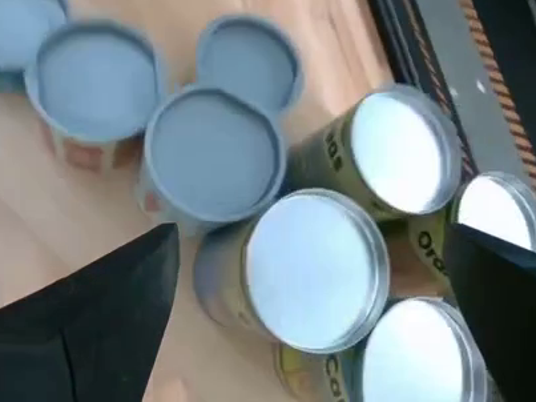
find the forward offset of the can tops near <214, 151> from the fingertips along the gripper's axis
around 93 millimetres
Does the can tops near <214, 151> appear on the right-hand side relative to the gripper?
no
